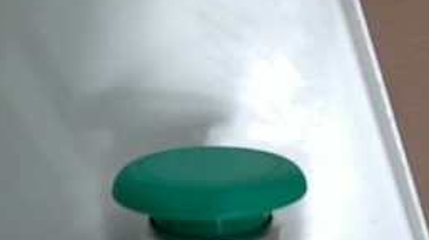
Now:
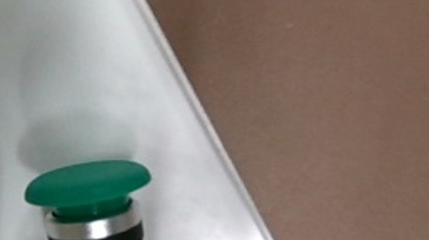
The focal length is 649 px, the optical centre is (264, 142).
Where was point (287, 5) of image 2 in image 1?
out of view
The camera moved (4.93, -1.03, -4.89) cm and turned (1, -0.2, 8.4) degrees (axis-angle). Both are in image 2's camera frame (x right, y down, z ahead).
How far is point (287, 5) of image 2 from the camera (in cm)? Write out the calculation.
Match in image 1: out of view, so can't triangulate
Estimated depth ≈ 31.2 cm
